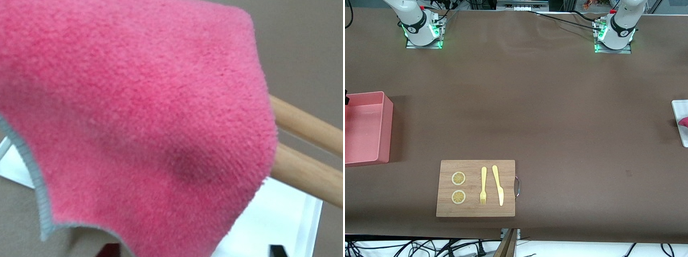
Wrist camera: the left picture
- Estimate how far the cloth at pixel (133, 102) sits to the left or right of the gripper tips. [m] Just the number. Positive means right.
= -0.017
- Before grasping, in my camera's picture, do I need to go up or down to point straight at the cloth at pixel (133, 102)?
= up
